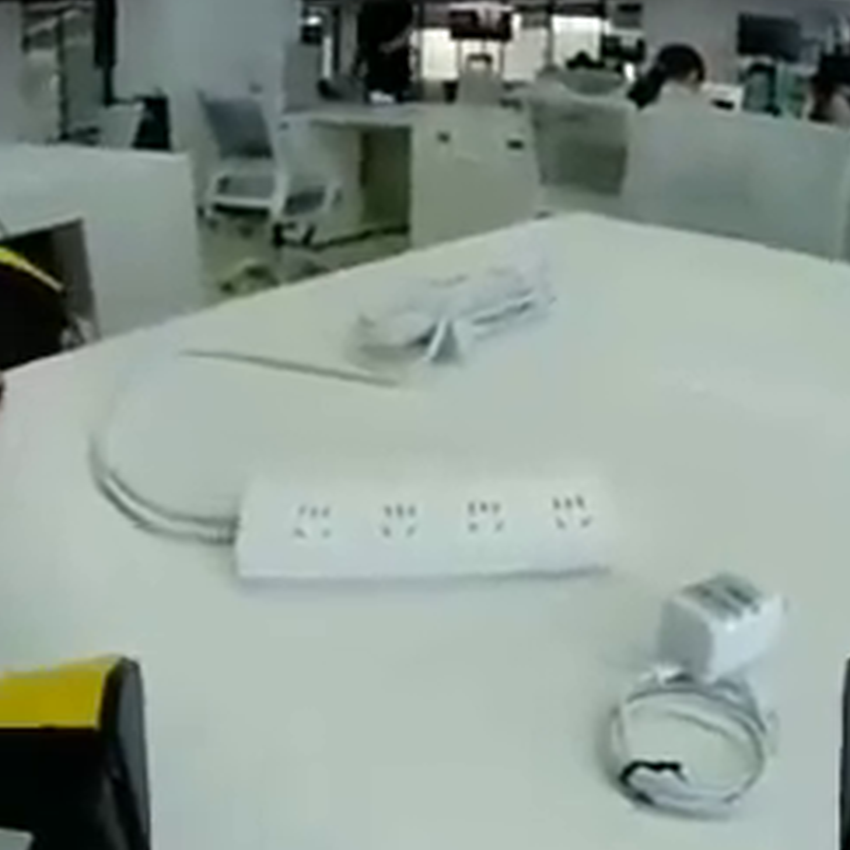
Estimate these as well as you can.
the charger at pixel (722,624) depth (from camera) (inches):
11
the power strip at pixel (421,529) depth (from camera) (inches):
15
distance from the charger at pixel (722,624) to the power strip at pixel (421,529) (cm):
16
